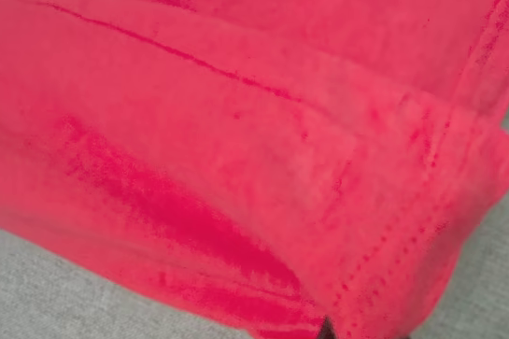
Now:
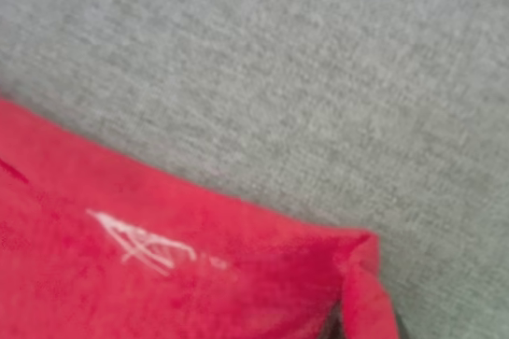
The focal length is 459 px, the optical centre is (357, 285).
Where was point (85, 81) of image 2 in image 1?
out of view
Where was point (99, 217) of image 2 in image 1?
out of view
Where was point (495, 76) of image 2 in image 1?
out of view
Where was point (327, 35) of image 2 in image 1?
out of view
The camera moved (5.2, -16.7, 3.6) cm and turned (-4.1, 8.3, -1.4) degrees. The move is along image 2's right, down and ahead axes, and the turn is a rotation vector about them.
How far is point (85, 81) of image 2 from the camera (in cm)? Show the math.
Match in image 1: out of view, so can't triangulate
Depth by eye ≈ 9.3 cm
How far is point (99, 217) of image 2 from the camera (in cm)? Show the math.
Match in image 1: out of view, so can't triangulate
Depth by eye ≈ 9.1 cm
